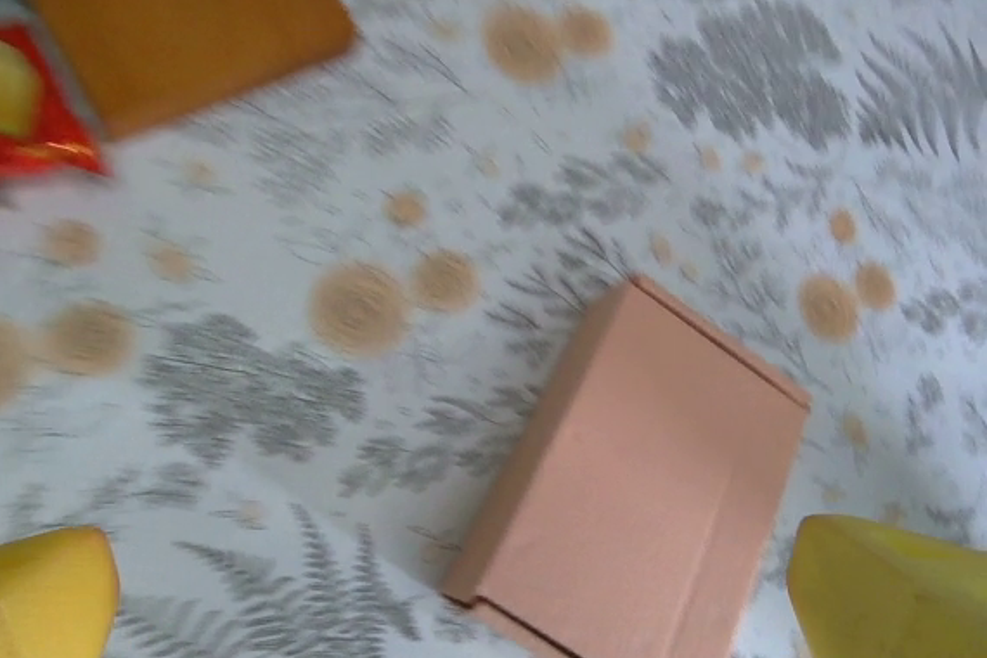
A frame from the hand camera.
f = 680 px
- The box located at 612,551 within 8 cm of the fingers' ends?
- No.
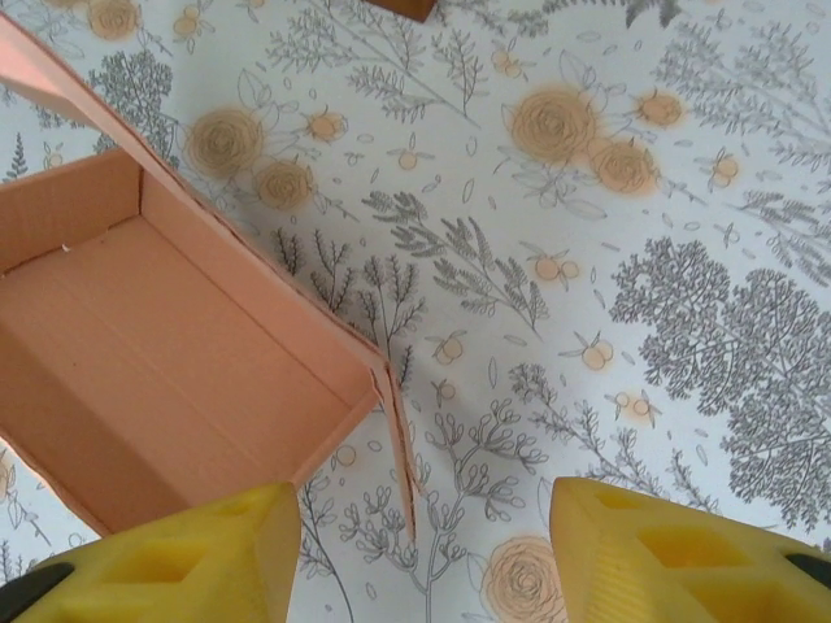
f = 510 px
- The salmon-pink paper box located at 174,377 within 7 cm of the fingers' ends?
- No.
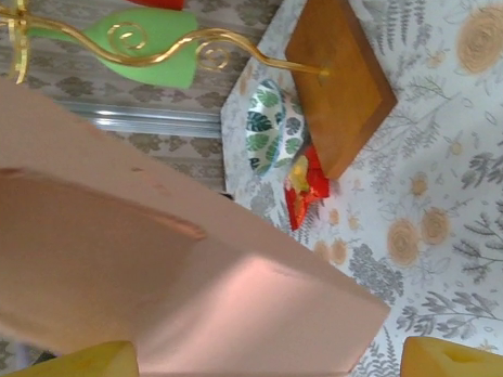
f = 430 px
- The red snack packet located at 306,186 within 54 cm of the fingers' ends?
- Yes.
